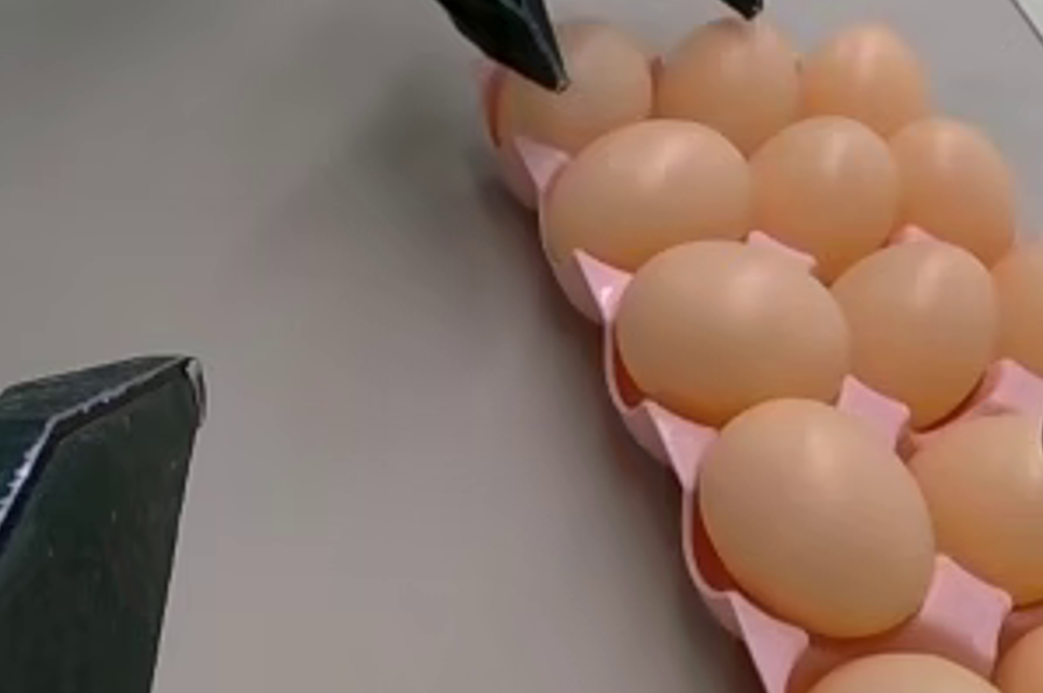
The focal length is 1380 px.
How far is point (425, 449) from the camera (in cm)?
30.4
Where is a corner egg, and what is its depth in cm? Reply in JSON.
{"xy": [729, 330], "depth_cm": 28.0}
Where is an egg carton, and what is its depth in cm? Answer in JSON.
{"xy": [967, 614], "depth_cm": 26.4}
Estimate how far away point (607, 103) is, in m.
0.350
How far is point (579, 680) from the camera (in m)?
0.272
